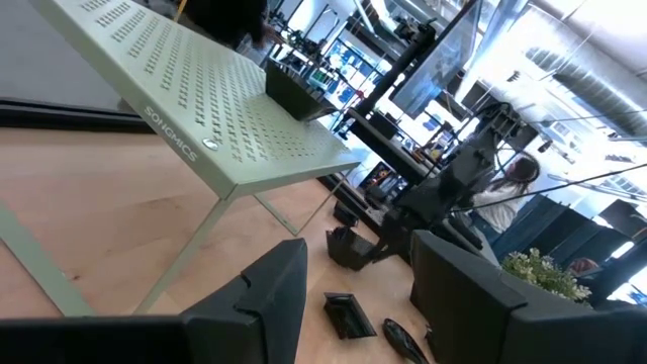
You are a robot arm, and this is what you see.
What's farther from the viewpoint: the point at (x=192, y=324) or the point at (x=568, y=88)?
The point at (x=568, y=88).

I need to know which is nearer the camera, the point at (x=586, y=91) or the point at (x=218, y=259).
Should be the point at (x=218, y=259).

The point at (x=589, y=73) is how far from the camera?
Close to 331 cm.

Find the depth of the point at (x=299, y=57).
Estimated at 393 cm.

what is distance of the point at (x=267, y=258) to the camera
The depth is 9 cm.

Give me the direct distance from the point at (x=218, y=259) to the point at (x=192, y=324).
Roughly 33 cm in a straight line.

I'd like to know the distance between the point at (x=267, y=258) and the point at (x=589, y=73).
approx 437 cm

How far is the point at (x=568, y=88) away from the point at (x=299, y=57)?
Roughly 303 cm in a straight line.

